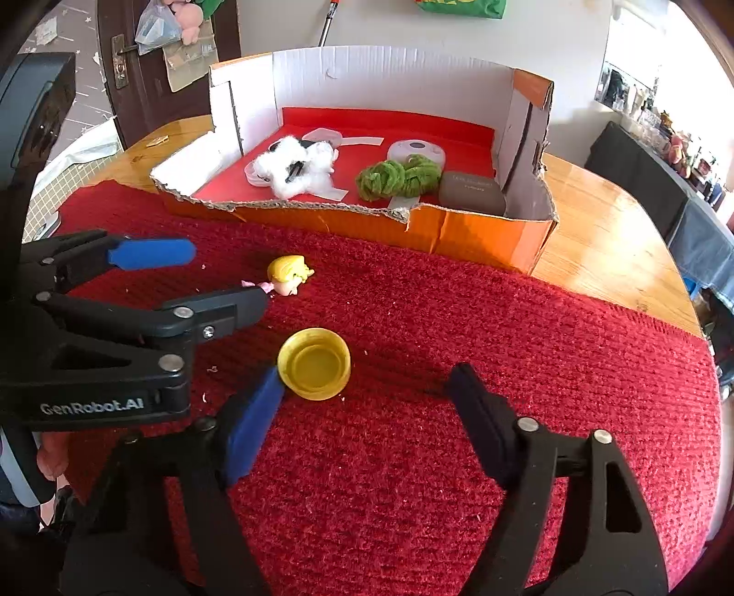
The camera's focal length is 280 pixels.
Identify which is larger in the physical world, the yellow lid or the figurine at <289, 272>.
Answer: yellow lid
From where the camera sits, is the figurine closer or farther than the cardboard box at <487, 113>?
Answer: closer
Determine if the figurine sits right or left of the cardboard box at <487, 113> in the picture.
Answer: left
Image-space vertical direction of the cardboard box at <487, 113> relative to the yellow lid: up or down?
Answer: up
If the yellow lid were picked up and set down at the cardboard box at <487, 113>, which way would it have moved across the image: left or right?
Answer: right
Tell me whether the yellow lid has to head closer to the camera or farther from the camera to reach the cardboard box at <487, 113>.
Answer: farther
